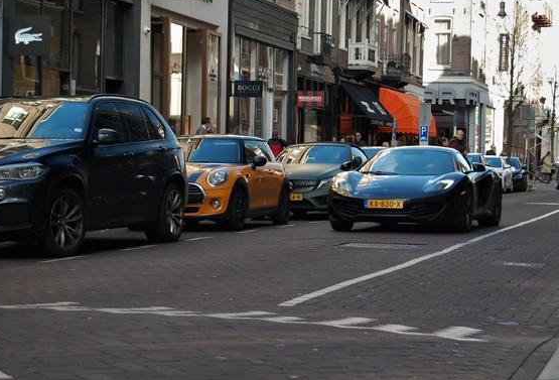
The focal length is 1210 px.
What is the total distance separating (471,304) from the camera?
10.1 metres

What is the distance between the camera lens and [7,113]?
14.7 meters

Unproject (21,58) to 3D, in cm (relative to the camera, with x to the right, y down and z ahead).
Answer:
(-523, -266, 2450)

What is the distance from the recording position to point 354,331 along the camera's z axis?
26.9 ft

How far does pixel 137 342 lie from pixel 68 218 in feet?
21.4

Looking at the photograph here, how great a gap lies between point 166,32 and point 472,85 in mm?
47612

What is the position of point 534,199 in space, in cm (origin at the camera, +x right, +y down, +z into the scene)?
(853, 30, 4026)

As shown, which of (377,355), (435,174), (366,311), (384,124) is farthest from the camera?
(384,124)

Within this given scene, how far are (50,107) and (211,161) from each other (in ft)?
18.7

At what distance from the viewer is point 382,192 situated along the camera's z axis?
18.2 metres

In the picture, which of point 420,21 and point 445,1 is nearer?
point 420,21

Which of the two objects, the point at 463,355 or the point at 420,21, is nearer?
the point at 463,355

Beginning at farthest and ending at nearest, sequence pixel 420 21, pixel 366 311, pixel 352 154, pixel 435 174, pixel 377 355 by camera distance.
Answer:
pixel 420 21
pixel 352 154
pixel 435 174
pixel 366 311
pixel 377 355

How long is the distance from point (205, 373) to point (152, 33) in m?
26.2

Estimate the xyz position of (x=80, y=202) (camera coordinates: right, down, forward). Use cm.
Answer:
(-227, 14, 1376)

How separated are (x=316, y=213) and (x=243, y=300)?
56.5ft

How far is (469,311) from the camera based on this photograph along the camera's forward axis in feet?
31.5

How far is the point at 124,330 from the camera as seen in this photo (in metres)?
7.93

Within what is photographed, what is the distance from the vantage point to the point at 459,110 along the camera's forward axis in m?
78.1

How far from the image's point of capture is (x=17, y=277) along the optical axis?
11.4 meters

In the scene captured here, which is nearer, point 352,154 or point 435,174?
point 435,174

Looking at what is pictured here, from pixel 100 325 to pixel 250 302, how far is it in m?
1.87

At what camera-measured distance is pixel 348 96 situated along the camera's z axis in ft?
162
